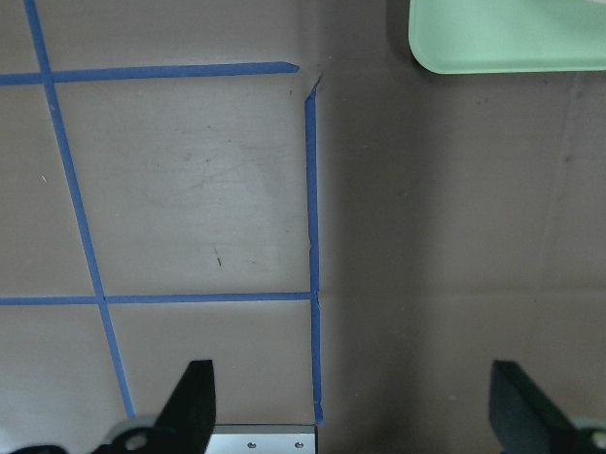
Query: How far off is the tray at pixel (506,30) from whoever took this picture, in cm? Roughly is fine. Digits only.
Result: 38
Query: does the surface at (123,267) sit further than 20 centimetres away from the lens
Result: yes
Query: Depth to the surface at (539,382), please. I need it in cm. Roughly is fine. Digits only.
Result: 53
Query: Tell me how far into the scene the surface at (535,265) sits, measured from the camera. I need it in cm. Roughly is fine. Digits only.
Result: 47
Query: Depth to the surface at (551,140), please. I need it in cm. Roughly is fine. Digits only.
Result: 42
Query: Give me the depth of the surface at (115,98). I need it in cm. Roughly is fine. Digits only.
Result: 41
Query: Of the two, the surface at (37,89) and the surface at (256,297), which is closest to the camera?
Result: surface at (37,89)
Query: How far do you reckon the surface at (551,140) is from the tray at pixel (506,30), in cm? Roughly is fine. Digits only.
Result: 11
